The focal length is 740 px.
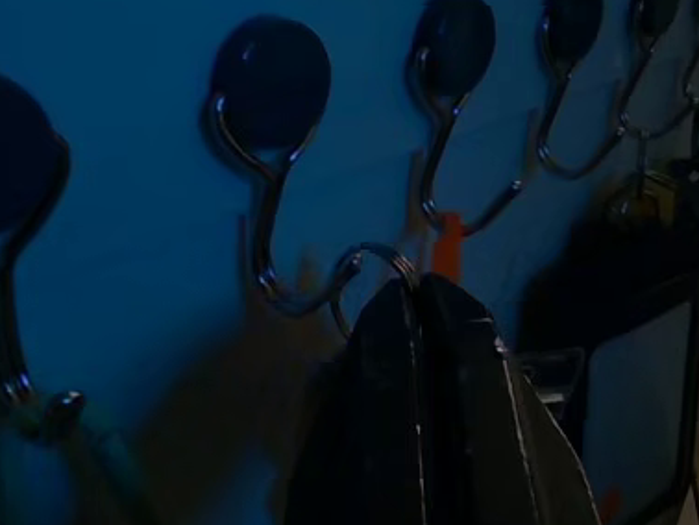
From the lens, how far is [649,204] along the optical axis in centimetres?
20.2

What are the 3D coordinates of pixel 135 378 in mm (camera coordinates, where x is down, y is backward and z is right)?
(17, -109, -31)

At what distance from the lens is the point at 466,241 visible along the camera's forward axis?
0.163m

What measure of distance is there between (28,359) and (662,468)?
0.222 metres

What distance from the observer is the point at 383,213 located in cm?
13.7

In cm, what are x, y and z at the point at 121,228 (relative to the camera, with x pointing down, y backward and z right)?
(-0.5, -9.7, -3.0)

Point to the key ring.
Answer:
(380, 265)

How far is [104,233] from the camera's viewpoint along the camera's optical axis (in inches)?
3.76

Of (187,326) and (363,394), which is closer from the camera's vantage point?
(363,394)

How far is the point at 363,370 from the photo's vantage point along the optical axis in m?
0.086

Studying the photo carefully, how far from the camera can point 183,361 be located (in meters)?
0.115

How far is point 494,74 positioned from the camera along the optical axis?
14.5 centimetres

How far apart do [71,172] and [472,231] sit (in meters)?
0.094

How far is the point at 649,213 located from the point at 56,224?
16.5 cm

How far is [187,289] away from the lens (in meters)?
0.110

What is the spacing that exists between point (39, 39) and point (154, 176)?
23mm

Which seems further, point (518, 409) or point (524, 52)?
point (524, 52)
